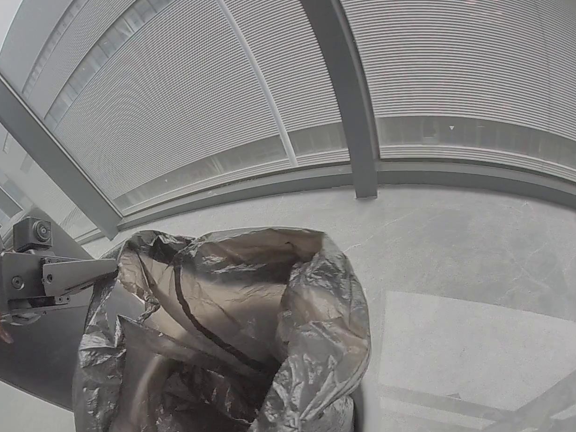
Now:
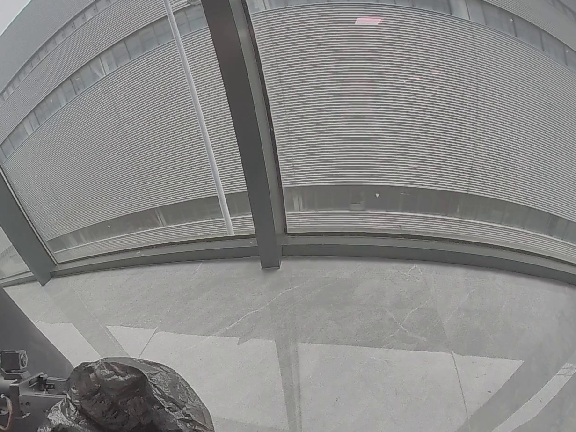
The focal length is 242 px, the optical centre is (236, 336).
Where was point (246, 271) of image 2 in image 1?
[338, 201]
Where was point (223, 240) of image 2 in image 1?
[305, 170]
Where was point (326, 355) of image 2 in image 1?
[448, 297]
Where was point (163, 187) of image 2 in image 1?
[232, 117]
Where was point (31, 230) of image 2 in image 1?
[91, 187]
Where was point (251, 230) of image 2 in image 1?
[338, 157]
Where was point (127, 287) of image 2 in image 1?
[202, 229]
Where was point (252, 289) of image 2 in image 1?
[349, 221]
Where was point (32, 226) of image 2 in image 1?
[92, 183]
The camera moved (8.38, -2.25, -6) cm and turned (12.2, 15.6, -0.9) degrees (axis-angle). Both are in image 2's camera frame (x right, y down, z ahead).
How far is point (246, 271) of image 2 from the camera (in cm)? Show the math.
In image 1: (338, 201)
Lens distortion: too large to triangulate
Estimated depth ≈ 84.1 cm
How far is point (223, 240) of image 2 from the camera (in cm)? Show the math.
In image 1: (305, 170)
Lens distortion: too large to triangulate
Estimated depth ≈ 94.6 cm
